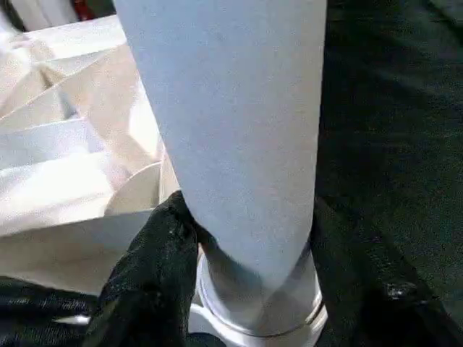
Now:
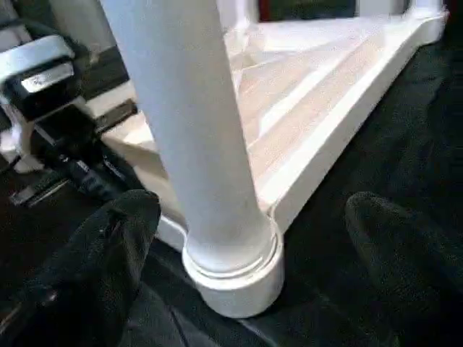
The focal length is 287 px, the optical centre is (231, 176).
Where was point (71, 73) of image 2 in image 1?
out of view
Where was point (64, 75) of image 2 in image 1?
out of view
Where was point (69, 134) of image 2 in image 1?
out of view
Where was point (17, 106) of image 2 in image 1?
out of view
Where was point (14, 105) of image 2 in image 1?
out of view
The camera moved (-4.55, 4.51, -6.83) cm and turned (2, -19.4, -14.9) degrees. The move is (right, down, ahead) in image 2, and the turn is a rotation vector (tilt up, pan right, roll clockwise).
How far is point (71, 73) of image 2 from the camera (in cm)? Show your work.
Match in image 1: out of view, so can't triangulate
Depth by eye ≈ 21.8 cm
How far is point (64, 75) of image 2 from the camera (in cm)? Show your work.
Match in image 1: out of view, so can't triangulate
Depth by eye ≈ 21.4 cm
